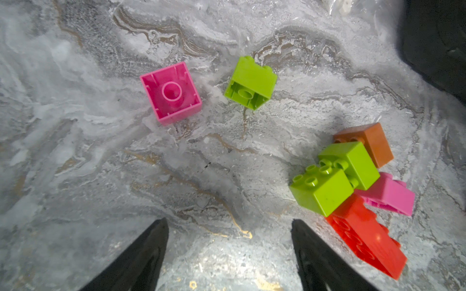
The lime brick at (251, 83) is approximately 32 millimeters in width.
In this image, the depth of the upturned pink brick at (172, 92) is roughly 120 millimeters.
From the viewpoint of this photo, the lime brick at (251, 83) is 116 millimeters away.
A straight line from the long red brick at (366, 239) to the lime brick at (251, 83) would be 139 millimeters long.
